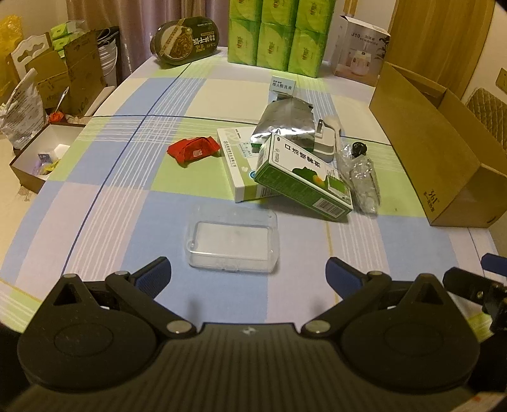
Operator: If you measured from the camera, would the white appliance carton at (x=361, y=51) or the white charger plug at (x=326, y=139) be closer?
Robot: white charger plug
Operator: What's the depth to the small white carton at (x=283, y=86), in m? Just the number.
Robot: 0.331
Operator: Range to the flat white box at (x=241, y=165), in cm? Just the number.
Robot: 28.1
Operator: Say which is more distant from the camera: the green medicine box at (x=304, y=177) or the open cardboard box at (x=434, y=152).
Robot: open cardboard box
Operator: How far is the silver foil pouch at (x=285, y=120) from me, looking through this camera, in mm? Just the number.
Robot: 300
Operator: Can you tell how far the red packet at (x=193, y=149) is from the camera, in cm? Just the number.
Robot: 30.7
